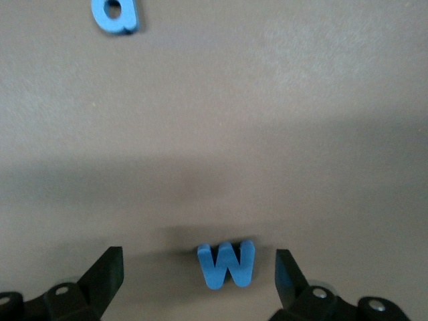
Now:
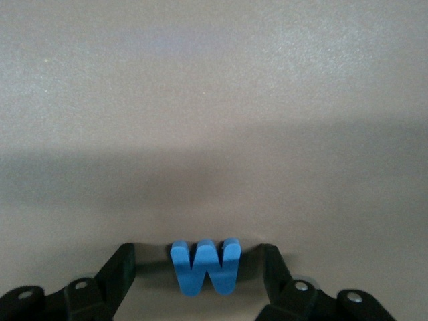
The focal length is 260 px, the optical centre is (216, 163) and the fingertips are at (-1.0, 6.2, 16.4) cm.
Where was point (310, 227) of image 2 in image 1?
[310, 221]
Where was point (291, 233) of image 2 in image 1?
[292, 226]
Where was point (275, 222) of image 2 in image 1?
[278, 217]
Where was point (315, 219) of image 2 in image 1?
[315, 214]
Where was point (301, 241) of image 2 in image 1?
[301, 233]
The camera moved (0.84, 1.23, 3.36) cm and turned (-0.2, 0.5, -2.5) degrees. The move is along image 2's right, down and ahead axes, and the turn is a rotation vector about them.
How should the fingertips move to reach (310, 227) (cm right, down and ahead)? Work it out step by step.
Match in image 1: (310, 221)
Lens distortion: small
Corrected for the turn = (310, 221) rotated by (0.2, -0.5, 2.5) degrees = (305, 224)
Disparity in x = 305 − 310 = -5 px, too small to triangulate
Depth ≈ 14.6 cm
Right of the camera = (x − centre x) × depth / focal length = (310 − 216) × 14.6 / 260 = 5.3 cm
Down from the camera = (y − centre y) × depth / focal length = (227 − 163) × 14.6 / 260 = 3.6 cm
Offset = (right, down, depth) − fingertips = (5.3, 3.6, 14.6) − (-1.0, 6.2, 16.4) = (6.3, -2.6, -1.8) cm
Would the fingertips close on that exact spot? no
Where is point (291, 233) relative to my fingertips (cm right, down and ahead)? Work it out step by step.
Match in image 1: (292, 226)
Lens distortion: small
Corrected for the turn = (292, 226) rotated by (0.2, -0.5, 2.5) degrees = (287, 228)
Disparity in y = 228 − 233 = -5 px, too small to triangulate
Depth ≈ 14.6 cm
Right of the camera = (x − centre x) × depth / focal length = (291 − 216) × 14.6 / 260 = 4.2 cm
Down from the camera = (y − centre y) × depth / focal length = (233 − 163) × 14.6 / 260 = 3.9 cm
Offset = (right, down, depth) − fingertips = (4.2, 3.9, 14.6) − (-1.0, 6.2, 16.4) = (5.2, -2.3, -1.8) cm
Would the fingertips close on that exact spot? no
